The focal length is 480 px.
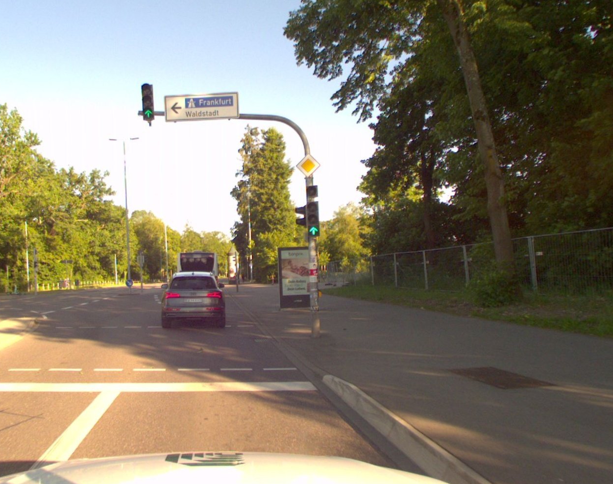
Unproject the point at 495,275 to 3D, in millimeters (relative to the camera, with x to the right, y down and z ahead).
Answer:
(4808, 929, 14224)

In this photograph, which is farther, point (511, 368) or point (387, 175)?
point (387, 175)

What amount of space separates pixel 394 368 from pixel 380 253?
2530 centimetres

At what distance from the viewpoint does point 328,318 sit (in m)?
15.1

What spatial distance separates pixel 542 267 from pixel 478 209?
4595 millimetres

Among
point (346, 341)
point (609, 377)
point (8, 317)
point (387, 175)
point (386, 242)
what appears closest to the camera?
point (609, 377)

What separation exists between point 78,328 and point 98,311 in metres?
6.58

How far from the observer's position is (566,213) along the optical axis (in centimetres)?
1733

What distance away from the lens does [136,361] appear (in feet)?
25.9

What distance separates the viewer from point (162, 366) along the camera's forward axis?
7.75m

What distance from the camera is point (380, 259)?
32111mm

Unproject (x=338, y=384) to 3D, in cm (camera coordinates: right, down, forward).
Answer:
(36, 182, 629)

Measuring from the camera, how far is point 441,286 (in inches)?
885

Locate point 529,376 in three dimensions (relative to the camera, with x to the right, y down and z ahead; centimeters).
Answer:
(254, 161, 635)

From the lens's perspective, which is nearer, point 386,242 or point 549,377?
point 549,377

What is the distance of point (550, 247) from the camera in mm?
18230

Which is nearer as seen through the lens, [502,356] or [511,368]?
[511,368]

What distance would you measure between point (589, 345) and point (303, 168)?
249 inches

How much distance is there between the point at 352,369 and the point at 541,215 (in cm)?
1300

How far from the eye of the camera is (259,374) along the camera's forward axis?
24.0 feet

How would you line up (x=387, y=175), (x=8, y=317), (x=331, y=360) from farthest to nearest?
(x=387, y=175), (x=8, y=317), (x=331, y=360)

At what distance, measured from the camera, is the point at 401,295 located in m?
22.2

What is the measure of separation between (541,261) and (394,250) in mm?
12588
